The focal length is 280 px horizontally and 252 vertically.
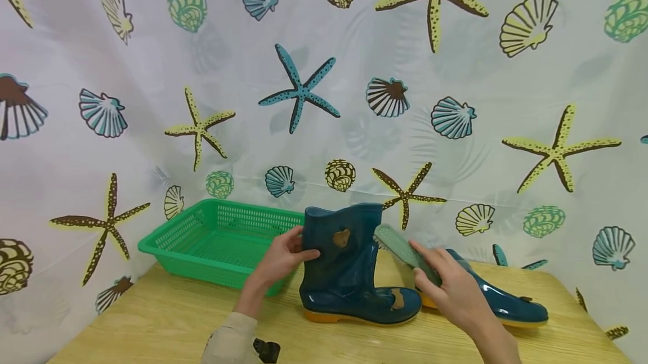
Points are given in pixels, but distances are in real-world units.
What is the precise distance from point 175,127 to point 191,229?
295mm

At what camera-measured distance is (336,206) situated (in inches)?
30.70

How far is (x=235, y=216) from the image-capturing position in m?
0.82

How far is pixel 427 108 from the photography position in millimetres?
623

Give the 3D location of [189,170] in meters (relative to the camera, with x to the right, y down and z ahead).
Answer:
(-0.345, -0.033, 0.721)

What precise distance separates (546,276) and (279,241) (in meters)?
0.71

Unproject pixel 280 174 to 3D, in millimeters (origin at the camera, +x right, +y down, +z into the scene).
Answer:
(-120, -22, 781)

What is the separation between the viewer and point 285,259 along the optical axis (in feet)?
1.56

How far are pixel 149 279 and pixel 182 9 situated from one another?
0.66 meters

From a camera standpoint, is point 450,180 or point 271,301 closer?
point 271,301

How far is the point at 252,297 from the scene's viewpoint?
0.44 metres

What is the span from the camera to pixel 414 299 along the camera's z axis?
562mm

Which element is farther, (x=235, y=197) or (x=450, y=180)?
(x=235, y=197)

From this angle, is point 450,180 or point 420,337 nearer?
point 420,337

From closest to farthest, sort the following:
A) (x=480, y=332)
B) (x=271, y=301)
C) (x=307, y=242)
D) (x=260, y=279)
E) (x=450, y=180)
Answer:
(x=480, y=332)
(x=260, y=279)
(x=307, y=242)
(x=271, y=301)
(x=450, y=180)

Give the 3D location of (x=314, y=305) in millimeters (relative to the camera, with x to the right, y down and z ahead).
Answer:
(-19, 269, 549)

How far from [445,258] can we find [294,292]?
1.171ft

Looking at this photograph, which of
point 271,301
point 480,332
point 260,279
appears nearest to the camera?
point 480,332

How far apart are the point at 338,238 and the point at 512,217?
48.6 cm

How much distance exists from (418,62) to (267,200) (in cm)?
54.5

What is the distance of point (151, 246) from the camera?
0.62m

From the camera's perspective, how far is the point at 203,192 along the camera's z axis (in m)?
0.78

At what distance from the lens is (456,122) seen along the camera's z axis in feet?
2.04
